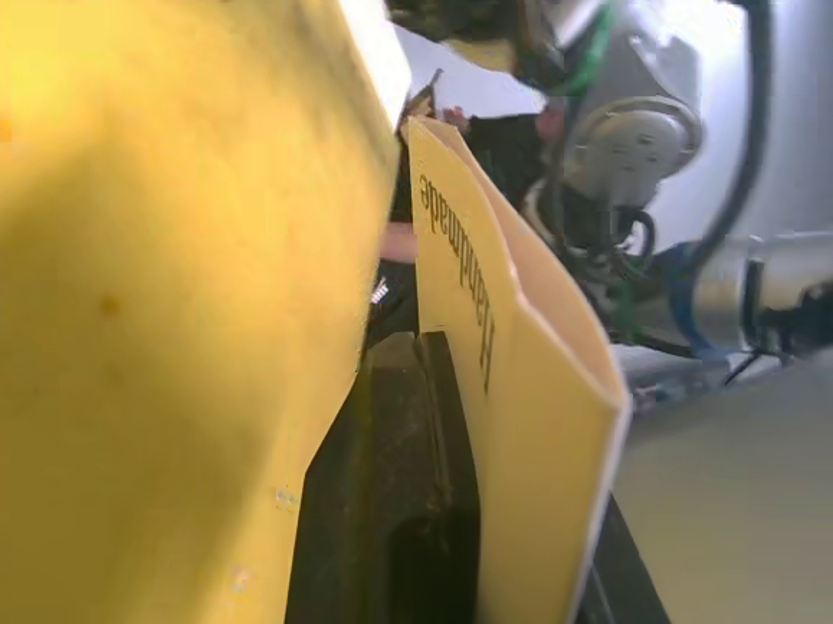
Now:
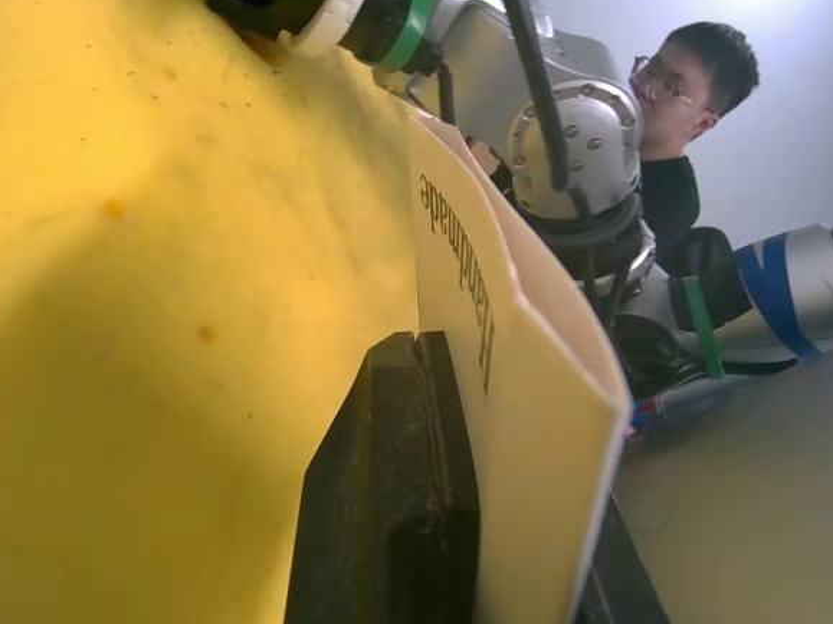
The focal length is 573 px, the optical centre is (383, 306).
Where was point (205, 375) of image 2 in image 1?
[109, 359]
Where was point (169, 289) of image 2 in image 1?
[72, 248]
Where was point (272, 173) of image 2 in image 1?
[212, 118]
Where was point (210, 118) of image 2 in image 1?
[144, 40]
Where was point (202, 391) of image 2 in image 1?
[103, 379]
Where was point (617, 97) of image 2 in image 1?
moved
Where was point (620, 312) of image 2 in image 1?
hidden
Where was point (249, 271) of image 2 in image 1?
[174, 232]
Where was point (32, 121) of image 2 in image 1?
out of view
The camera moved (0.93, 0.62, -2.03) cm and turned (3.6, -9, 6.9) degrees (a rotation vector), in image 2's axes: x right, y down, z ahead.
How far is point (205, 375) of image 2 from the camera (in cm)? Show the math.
Match in image 1: (109, 359)
Lens distortion: small
With the camera's turn undone = (109, 359) rotated by (-3.6, 9, -6.9) degrees = (220, 417)
Shift in y = 417 − 375 = 42 px
Pixels from centre = 417 − 306 = 111 px
Depth = (focal length × move down − pixels from centre × move ahead) ÷ shift = (573 × 0.62 − 111 × (-2.03)) ÷ 42 = (355.26 − (-225.33)) ÷ 42 = 580.59 ÷ 42 = 13.8 cm
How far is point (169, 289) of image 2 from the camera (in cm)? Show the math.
Match in image 1: (72, 248)
Lens distortion: small
With the camera's turn undone = (72, 248) rotated by (-3.6, 9, -6.9) degrees = (178, 317)
Shift in y = 317 − 289 = 28 px
Pixels from centre = 317 − 306 = 11 px
Depth = (focal length × move down − pixels from centre × move ahead) ÷ shift = (573 × 0.62 − 11 × (-2.03)) ÷ 28 = (355.26 − (-22.33)) ÷ 28 = 377.59 ÷ 28 = 13.5 cm
